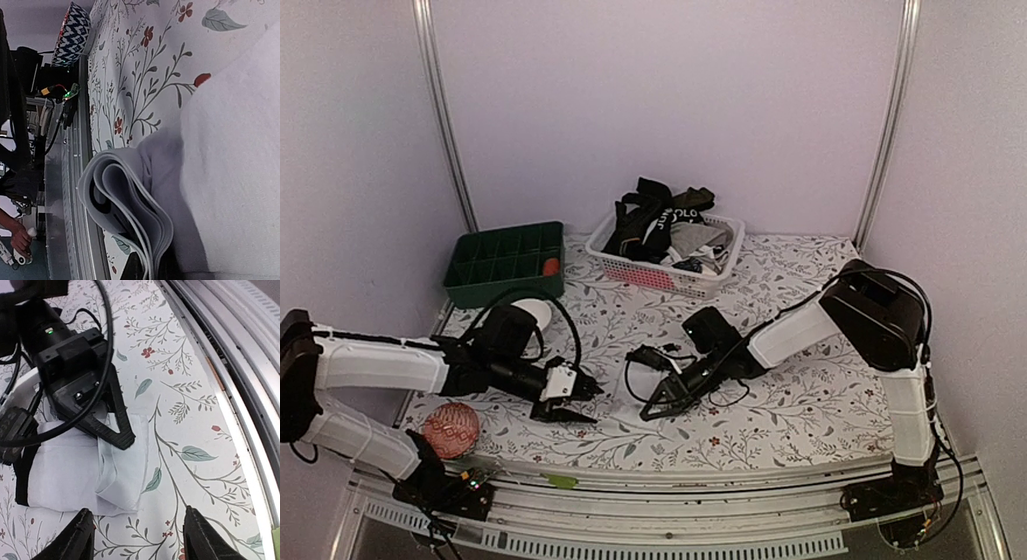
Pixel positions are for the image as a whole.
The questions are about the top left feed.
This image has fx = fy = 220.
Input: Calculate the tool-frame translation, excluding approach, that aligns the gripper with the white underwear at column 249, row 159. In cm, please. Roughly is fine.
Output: 3 cm right, then 6 cm up
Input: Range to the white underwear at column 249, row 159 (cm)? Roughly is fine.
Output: 7 cm
